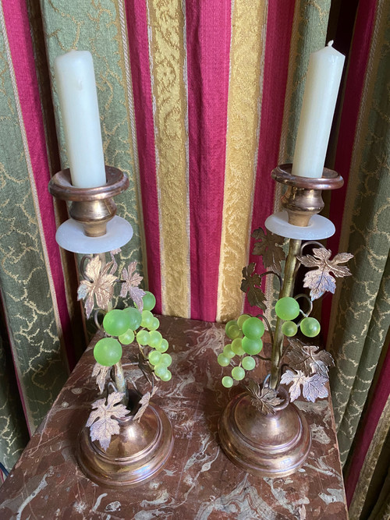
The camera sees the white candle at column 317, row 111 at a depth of 43.5 centimetres.
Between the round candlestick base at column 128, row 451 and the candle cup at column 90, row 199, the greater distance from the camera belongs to the round candlestick base.
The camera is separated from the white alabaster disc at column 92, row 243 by 45.1 centimetres.
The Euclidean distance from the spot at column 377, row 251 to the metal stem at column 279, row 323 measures 18.5 centimetres.
